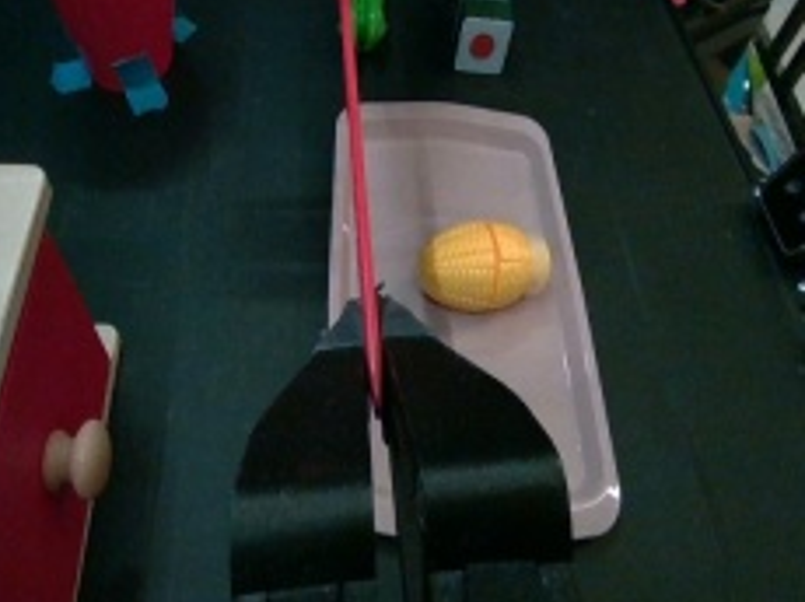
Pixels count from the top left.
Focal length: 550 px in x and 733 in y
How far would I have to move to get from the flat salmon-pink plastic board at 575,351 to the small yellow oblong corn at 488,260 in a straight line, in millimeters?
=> 68 mm
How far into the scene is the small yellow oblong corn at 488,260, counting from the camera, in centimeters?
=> 30 cm
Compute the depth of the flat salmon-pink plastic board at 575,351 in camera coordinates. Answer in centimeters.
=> 32 cm
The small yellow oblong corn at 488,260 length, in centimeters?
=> 8 cm
